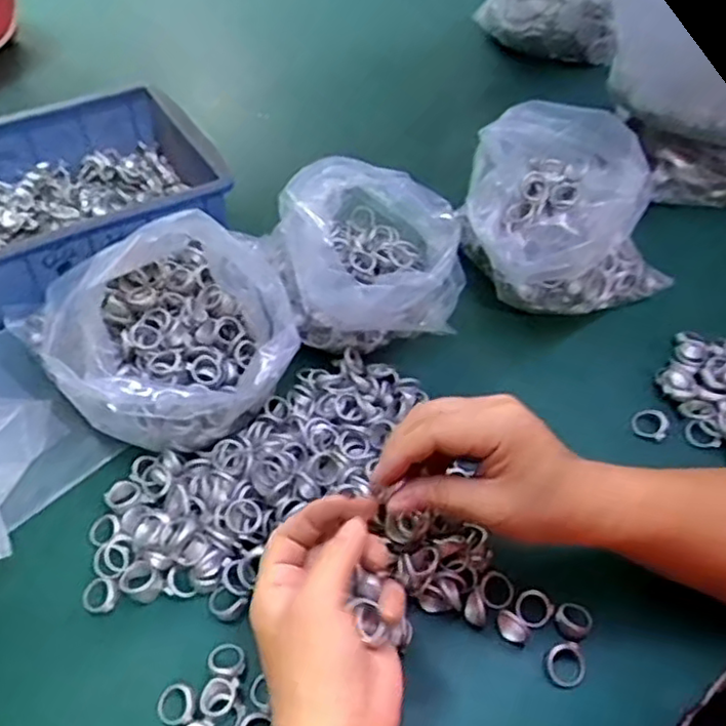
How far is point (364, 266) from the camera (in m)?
0.47
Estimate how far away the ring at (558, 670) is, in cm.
38.7
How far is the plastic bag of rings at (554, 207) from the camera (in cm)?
53.2
